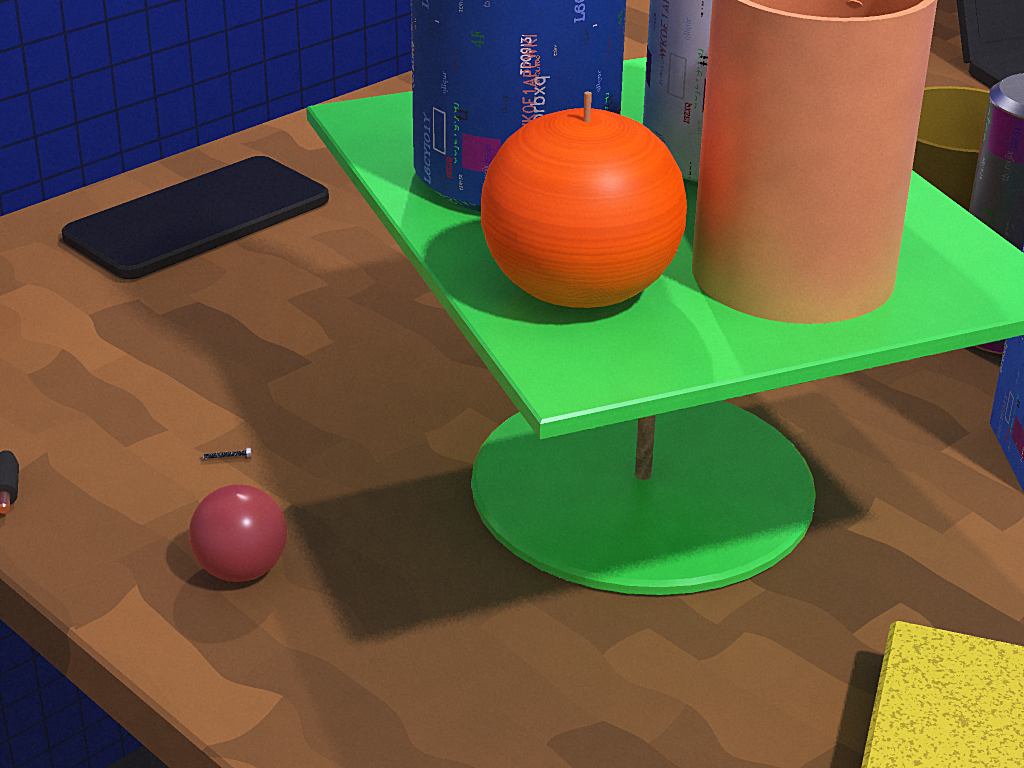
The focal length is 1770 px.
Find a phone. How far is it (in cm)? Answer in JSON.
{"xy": [193, 216], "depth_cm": 98.6}
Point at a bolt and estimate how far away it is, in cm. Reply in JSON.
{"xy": [228, 454], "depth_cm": 80.1}
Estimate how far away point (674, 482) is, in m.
0.778
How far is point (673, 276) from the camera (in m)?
0.652
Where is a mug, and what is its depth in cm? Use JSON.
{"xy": [808, 153], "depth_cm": 58.9}
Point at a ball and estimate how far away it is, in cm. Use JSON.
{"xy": [237, 533], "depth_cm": 70.4}
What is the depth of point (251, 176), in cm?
103.0
